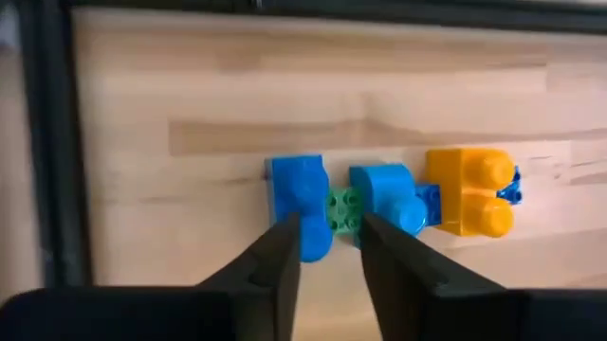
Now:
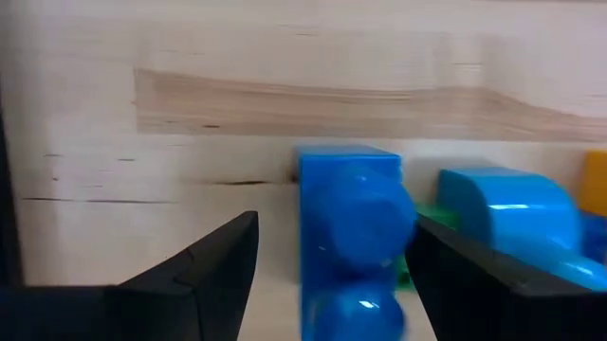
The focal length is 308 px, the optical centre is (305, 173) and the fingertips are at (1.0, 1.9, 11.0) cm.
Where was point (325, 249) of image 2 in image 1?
[289, 201]
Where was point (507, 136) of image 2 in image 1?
[384, 144]
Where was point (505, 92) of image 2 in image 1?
[381, 120]
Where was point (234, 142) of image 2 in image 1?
[230, 158]
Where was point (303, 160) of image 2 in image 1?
[273, 160]
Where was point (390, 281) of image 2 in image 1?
[322, 216]
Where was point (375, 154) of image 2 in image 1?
[309, 155]
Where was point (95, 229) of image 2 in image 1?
[143, 219]
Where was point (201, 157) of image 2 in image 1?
[210, 168]
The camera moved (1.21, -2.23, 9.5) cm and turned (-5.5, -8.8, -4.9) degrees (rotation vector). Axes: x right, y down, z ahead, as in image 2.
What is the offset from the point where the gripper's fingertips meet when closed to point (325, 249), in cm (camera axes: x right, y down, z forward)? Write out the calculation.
Match in image 1: (289, 201)
Lens distortion: small
With the camera's turn undone = (289, 201) rotated by (5.5, 8.8, 4.9) degrees = (335, 172)
Disparity in y = 172 - 249 = -77 px
Pixels from centre = 172 - 173 = -1 px
Depth = (focal length * move down - pixels from centre * move ahead) / disparity = (308 * (-2.23) - (-1) * 9.5) / (-77) = (-686.84 - (-9.5)) / (-77) = -677.34 / (-77) = 8.8 cm
Right of the camera = (x - centre x) * depth / focal length = (325 - 305) * 8.8 / 308 = 0.6 cm
Down from the camera = (y - centre y) * depth / focal length = (249 - 173) * 8.8 / 308 = 2.2 cm
Offset = (right, down, depth) - fingertips = (0.6, 2.2, 8.8) - (1.0, 1.9, 11.0) = (-0.4, 0.3, -2.2) cm
Between the fingers? yes
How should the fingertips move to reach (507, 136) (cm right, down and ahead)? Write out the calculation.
Match in image 1: (384, 144)
Lens distortion: small
With the camera's turn undone = (384, 144) rotated by (5.5, 8.8, 4.9) degrees = (442, 121)
Disparity in x = 442 - 507 = -65 px
Pixels from centre = 442 - 305 = 137 px
Depth = (focal length * move right - pixels from centre * move ahead) / disparity = (308 * 1.21 - 137 * 9.5) / (-65) = (372.68 - 1301.5) / (-65) = -928.82 / (-65) = 14.3 cm
Right of the camera = (x - centre x) * depth / focal length = (507 - 305) * 14.3 / 308 = 9.4 cm
Down from the camera = (y - centre y) * depth / focal length = (136 - 173) * 14.3 / 308 = -1.7 cm
Offset = (right, down, depth) - fingertips = (9.4, -1.7, 14.3) - (1.0, 1.9, 11.0) = (8.4, -3.6, 3.3) cm
Between the fingers? no
